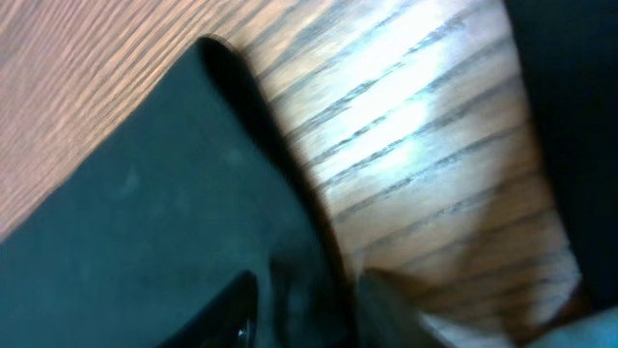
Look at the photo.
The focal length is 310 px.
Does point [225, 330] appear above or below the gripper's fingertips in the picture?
In the picture, point [225, 330] is below the gripper's fingertips.
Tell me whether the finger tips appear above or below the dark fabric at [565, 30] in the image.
In the image, the finger tips are below the dark fabric at [565, 30].
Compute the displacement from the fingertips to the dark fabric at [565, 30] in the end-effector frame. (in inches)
2.2 in right, 2.8 in up and 0.0 in forward to reach the dark fabric at [565, 30].
